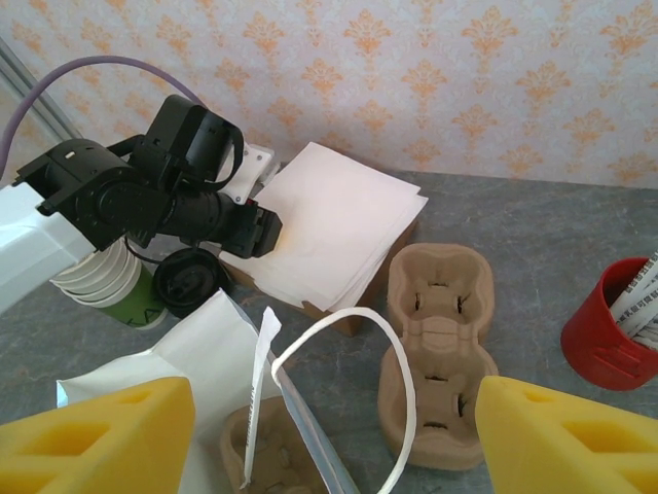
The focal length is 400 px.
Quick one: point column 280, row 277 nearer the lens than point column 0, row 204?
No
From this vantage point, how far off is point column 212, row 178? A rough figure will do. Don't use digits.
Fifteen inches
Depth of point column 162, row 60 from the viewer? A rough figure will do. Don't use digits.
Twenty-four inches
Report the point-to-point distance between point column 280, row 277 and point column 234, row 290. A rough figure will do. Don't use digits.
Four inches
Is point column 234, row 290 more in the foreground than point column 223, row 376?
No
In this picture, how far from the camera is point column 449, row 86? A rough figure will do. Don't use digits.
Twenty-one inches
